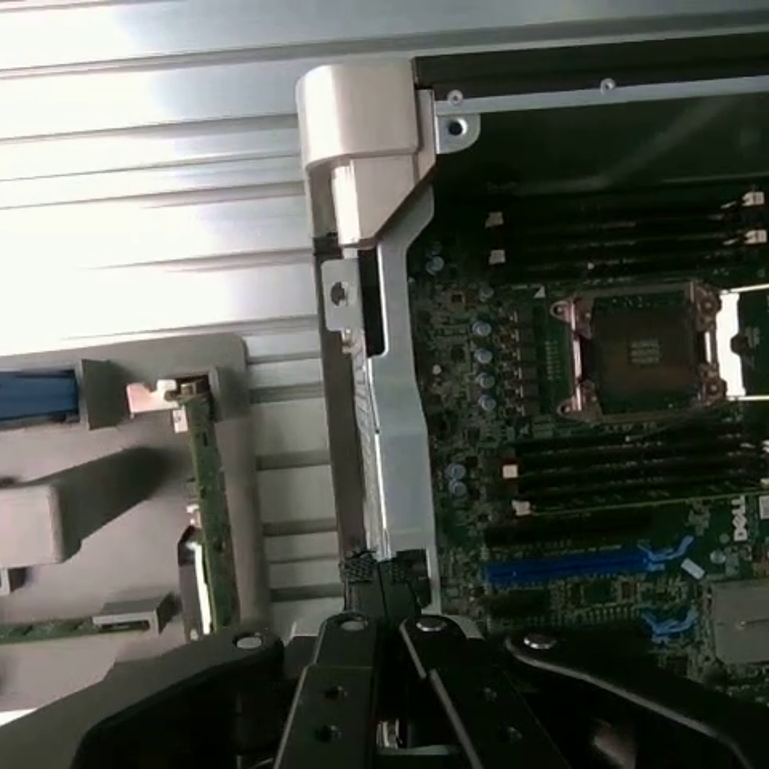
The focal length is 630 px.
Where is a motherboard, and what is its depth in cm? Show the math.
Location: (638, 356)
Edge pixels: (632, 191), (632, 643)
Span in pixels = 643 - 191 = 452 px
Real span: about 25.7 cm
Depth = focal length * real span / span in pixels = 630 * 25.7 / 452 = 35.8 cm
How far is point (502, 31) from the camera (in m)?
0.359
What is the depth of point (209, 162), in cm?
36.5
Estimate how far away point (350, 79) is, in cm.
19.8
